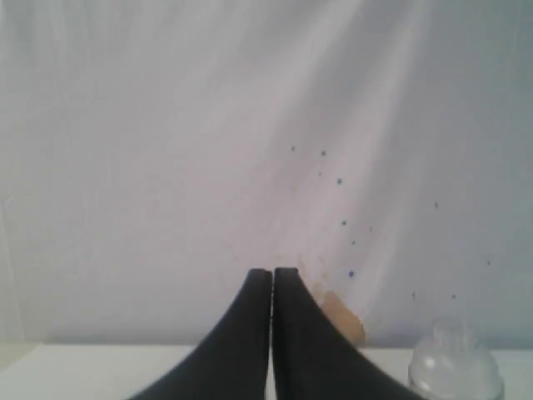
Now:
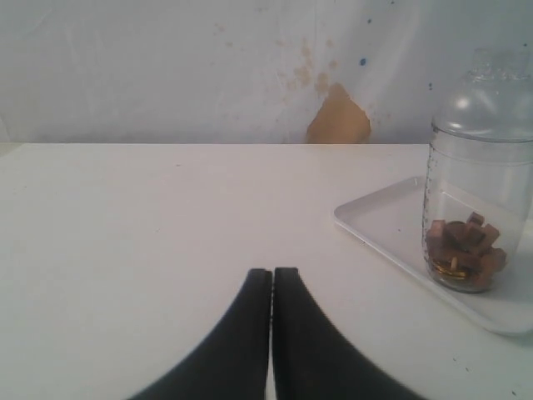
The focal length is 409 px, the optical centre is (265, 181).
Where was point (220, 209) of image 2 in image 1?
out of view
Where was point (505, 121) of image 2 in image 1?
[465, 385]
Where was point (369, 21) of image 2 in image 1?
[353, 242]
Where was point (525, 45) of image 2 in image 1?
[488, 263]
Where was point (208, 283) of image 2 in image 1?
out of view
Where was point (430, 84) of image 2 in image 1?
[412, 294]
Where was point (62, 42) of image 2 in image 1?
[92, 257]
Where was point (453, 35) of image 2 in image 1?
[425, 254]
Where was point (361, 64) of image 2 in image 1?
[350, 276]
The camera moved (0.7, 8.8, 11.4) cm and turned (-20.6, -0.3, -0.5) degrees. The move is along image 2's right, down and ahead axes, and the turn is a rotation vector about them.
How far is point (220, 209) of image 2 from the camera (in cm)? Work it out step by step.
Match in image 1: out of view, so can't triangulate
Depth ≈ 54.1 cm
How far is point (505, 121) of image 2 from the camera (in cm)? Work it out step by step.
Match in image 1: (465, 385)
Lens distortion: small
Without the rotation = (465, 385) rotated by (20.6, 0.3, 0.5) degrees = (446, 225)
Shift in y = 225 − 121 = 104 px
Pixels from centre = 225 − 181 = 44 px
Depth = (focal length × move down − pixels from centre × move ahead) / shift = (409 × 8.8 − 44 × 11.4) / 104 = (3599.2 − 501.6) / 104 = 3097.6 / 104 = 29.8 cm
